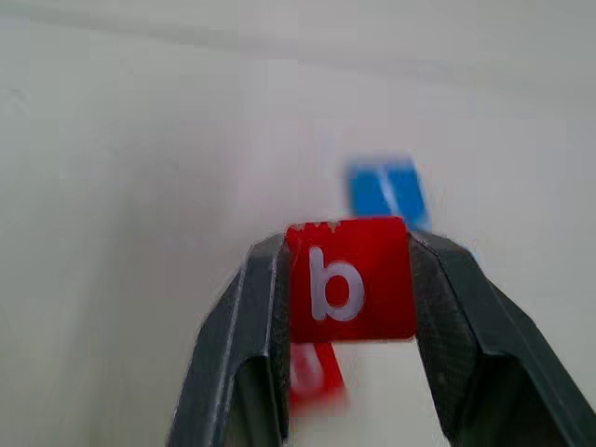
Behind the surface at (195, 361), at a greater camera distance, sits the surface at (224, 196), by 10.0 cm.
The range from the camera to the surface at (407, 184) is 15.7 cm.
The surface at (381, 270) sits 9.5 cm from the camera.
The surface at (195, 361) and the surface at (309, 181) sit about 11.2 cm from each other.
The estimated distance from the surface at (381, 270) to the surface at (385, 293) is 0.6 cm.
